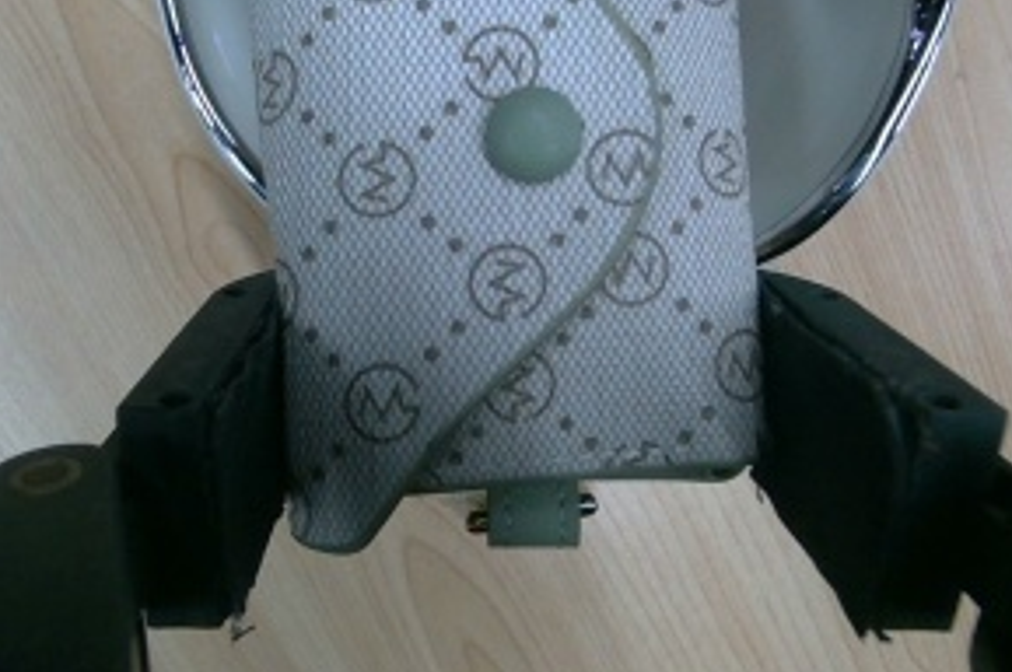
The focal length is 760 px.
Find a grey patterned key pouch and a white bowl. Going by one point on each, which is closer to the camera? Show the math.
Grey patterned key pouch: at (498, 64), depth ~ 8.1 cm
White bowl: at (817, 36), depth ~ 12.0 cm
Compare the depths: 8.1 < 12.0
Closer to the camera: grey patterned key pouch
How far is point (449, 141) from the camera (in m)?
0.082
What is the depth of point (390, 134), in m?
0.082
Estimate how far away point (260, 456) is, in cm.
8.0
